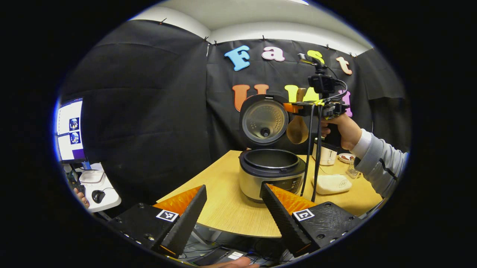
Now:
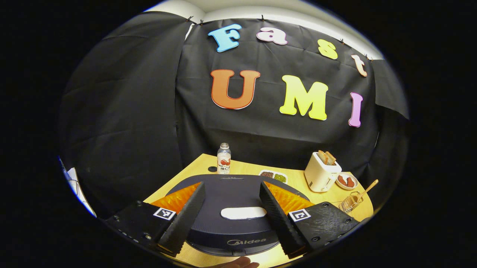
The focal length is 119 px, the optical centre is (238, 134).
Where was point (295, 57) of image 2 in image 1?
[292, 70]
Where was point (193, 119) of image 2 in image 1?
[220, 123]
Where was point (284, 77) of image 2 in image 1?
[286, 87]
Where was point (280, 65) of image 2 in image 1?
[282, 77]
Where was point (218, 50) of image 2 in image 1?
[235, 69]
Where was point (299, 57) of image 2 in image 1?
[294, 69]
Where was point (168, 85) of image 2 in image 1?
[200, 97]
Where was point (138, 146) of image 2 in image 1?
[175, 143]
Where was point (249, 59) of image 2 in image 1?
[259, 75]
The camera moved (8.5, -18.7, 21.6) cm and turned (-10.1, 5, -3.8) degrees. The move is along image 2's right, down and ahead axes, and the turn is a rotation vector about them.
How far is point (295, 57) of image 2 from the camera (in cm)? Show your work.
Same point in image 1: (292, 70)
Lens distortion: too large to triangulate
Estimated depth ≈ 59.2 cm
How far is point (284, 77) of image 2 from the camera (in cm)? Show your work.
Same point in image 1: (286, 87)
Lens distortion: too large to triangulate
Estimated depth ≈ 65.8 cm
